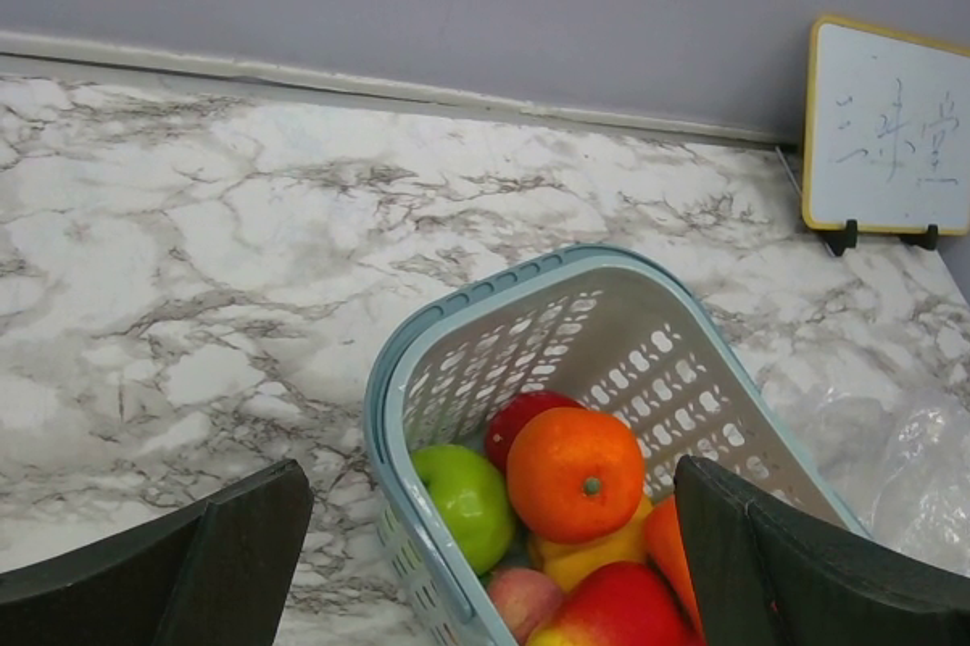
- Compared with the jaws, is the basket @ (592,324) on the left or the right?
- I'd say right.
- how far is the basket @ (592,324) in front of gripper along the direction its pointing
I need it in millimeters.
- Approximately 185mm.
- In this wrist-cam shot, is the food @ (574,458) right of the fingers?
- Yes
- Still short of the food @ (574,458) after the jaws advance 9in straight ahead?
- No
